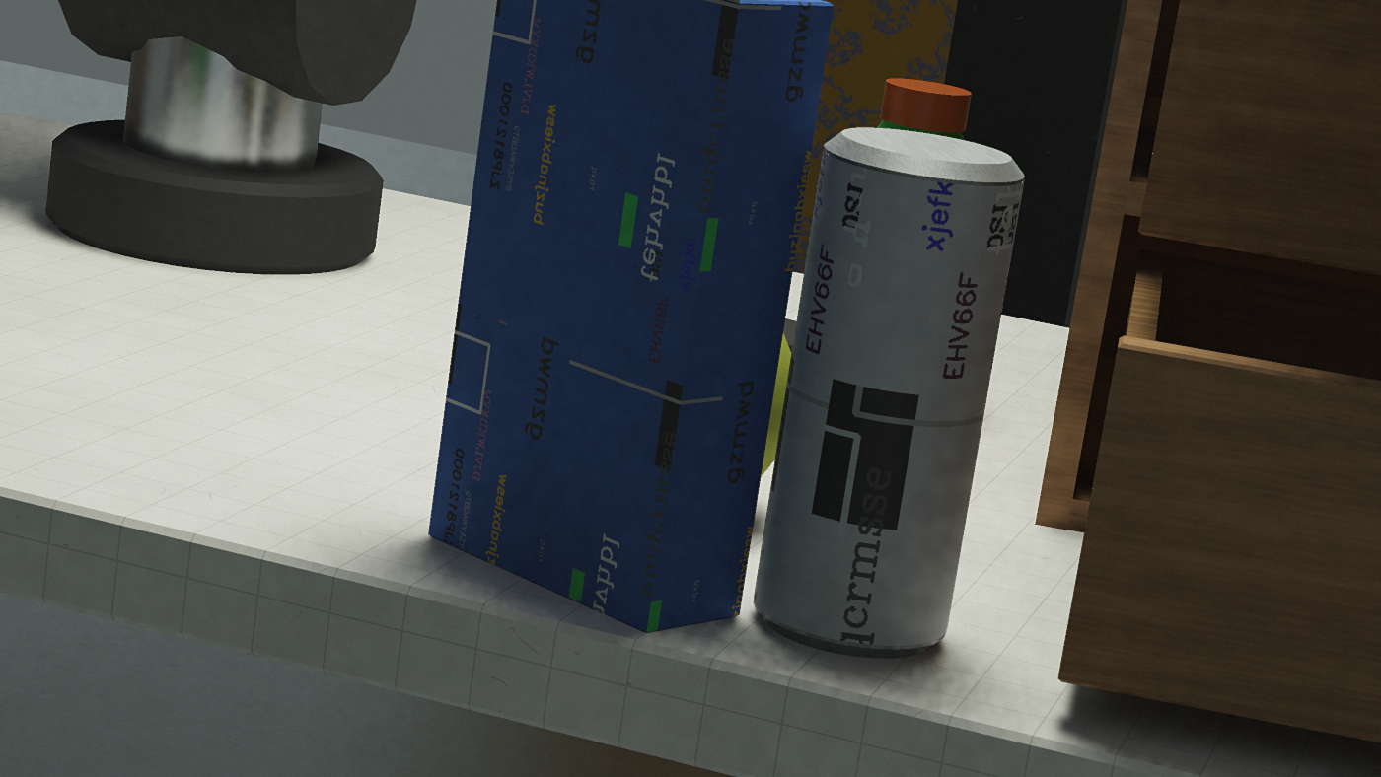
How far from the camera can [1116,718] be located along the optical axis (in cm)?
78.7

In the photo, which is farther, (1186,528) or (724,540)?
(724,540)

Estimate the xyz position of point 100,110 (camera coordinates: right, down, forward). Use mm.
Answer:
(-1103, -519, 5701)

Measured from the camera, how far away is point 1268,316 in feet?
3.219

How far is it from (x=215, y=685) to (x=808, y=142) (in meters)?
2.093

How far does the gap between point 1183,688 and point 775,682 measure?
4.06 inches

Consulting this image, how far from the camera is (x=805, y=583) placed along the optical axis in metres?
0.802

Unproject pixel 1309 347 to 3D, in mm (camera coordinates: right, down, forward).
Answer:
(199, -13, 981)

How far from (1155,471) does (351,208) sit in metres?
0.491

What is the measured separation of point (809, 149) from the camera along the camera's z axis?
2.605 ft

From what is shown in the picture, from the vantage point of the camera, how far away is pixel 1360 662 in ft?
2.489

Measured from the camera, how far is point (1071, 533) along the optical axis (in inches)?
37.73

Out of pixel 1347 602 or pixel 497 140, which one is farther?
pixel 497 140

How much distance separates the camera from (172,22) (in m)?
1.149

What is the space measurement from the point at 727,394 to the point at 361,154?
491.4cm

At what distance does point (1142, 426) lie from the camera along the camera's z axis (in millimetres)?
756
